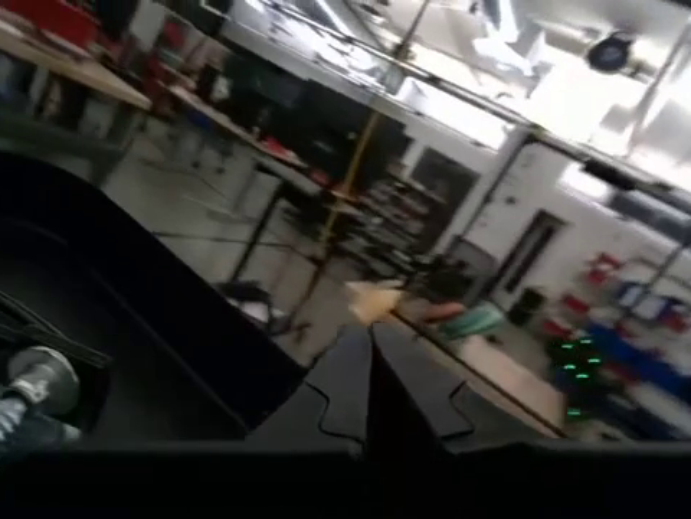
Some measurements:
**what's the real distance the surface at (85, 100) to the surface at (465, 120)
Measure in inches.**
127 in

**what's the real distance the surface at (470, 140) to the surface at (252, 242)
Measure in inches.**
94 in

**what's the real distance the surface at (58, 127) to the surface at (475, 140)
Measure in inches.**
135 in

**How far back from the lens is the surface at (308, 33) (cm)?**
448 cm

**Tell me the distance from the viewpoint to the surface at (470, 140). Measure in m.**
4.45 m

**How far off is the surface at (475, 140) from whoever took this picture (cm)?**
443 cm

